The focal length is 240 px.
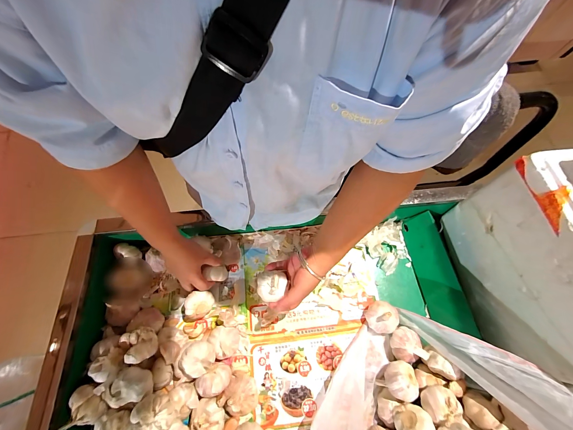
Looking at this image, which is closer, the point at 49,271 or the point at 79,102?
the point at 79,102

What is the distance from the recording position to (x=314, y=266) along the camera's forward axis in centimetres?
37.7

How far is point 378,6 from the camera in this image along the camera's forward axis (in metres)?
0.136

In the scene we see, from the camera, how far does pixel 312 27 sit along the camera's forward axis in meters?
0.149

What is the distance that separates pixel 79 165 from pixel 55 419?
362 millimetres

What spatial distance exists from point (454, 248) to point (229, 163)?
0.487m

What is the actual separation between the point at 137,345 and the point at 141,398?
7.2 cm

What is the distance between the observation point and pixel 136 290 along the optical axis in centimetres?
46.1

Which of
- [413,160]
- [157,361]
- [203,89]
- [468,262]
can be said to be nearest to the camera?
[203,89]

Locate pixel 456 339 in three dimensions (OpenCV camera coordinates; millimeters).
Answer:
(265, 194, 377)

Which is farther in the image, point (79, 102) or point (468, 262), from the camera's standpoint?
point (468, 262)

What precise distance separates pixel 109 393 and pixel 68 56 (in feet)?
1.406

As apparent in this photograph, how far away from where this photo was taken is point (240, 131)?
20.9 cm

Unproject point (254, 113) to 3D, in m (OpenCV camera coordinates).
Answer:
(-0.026, -0.081, 0.194)

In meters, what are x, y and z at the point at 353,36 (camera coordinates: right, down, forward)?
(0.041, -0.110, 0.149)

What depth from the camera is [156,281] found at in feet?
1.618

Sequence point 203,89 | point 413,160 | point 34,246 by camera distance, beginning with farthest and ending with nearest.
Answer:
point 34,246 → point 413,160 → point 203,89

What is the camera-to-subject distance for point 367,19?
0.465 ft

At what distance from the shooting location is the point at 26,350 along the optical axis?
1136 millimetres

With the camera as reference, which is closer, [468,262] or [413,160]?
[413,160]

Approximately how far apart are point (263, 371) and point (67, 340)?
31.3cm

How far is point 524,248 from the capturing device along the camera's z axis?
355 millimetres

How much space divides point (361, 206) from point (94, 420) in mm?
486
